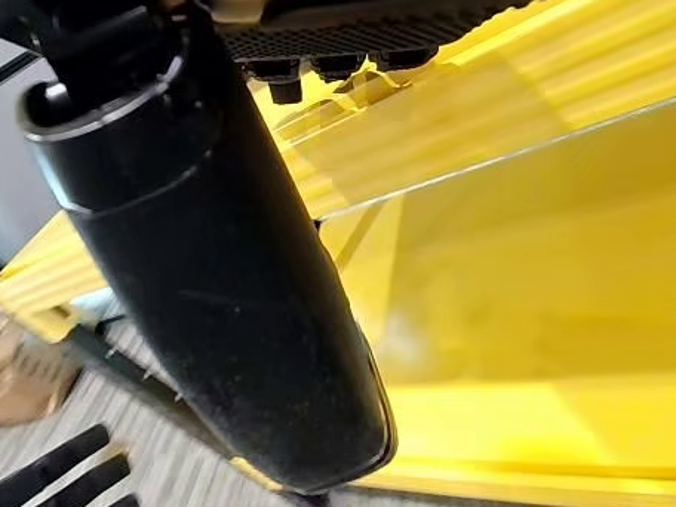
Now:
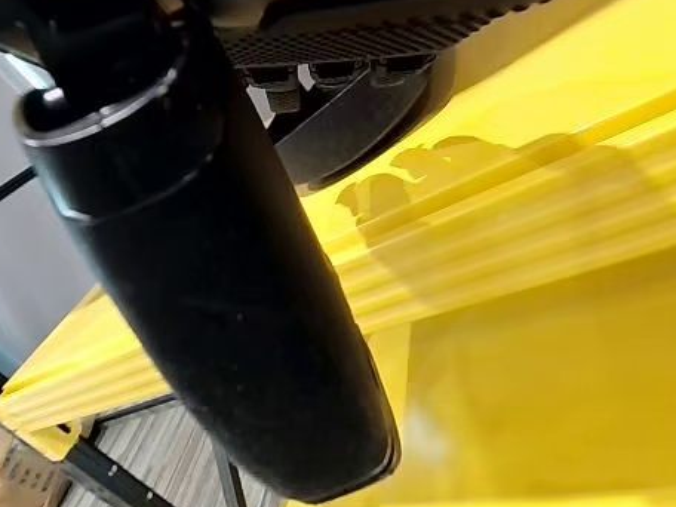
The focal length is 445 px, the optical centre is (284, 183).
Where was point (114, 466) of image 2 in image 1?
[112, 350]
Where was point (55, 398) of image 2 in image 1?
[50, 280]
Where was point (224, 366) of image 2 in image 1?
on the gripper
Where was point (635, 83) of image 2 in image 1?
out of view
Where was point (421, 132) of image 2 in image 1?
hidden
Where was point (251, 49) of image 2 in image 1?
on the gripper
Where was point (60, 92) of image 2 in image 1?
on the gripper
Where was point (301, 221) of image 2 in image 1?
on the gripper
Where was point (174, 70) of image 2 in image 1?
on the gripper
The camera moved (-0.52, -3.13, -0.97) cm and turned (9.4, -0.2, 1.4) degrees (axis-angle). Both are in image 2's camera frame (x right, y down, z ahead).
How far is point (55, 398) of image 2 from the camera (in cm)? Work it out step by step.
Same point in image 1: (50, 280)
Lens distortion: small
With the camera's turn undone = (50, 280) rotated by (-9.4, 0.2, -1.4) degrees = (43, 366)
Disparity in y = 366 - 398 = -32 px
Pixels from centre = 366 - 183 = 183 px
Depth = (focal length · move down - pixels from centre · move ahead) / disparity = (445 · (-3.13) - 183 · (-0.97)) / (-32) = (-1392.85 - (-177.51)) / (-32) = -1215.34 / (-32) = 38.0 cm
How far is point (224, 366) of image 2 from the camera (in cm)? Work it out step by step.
Same point in image 1: it moves with the camera, so can't triangulate
Estimated depth ≈ 6.3 cm
